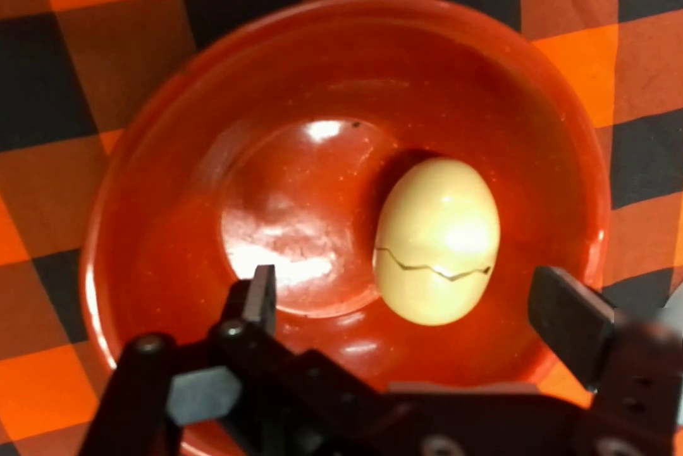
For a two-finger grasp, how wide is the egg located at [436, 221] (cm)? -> 4.4 cm.
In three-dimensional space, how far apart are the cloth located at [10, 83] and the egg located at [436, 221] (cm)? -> 15.2 cm.
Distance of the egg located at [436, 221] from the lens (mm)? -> 160 mm.
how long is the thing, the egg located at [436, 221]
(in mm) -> 62 mm.
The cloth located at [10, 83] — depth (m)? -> 0.157 m.
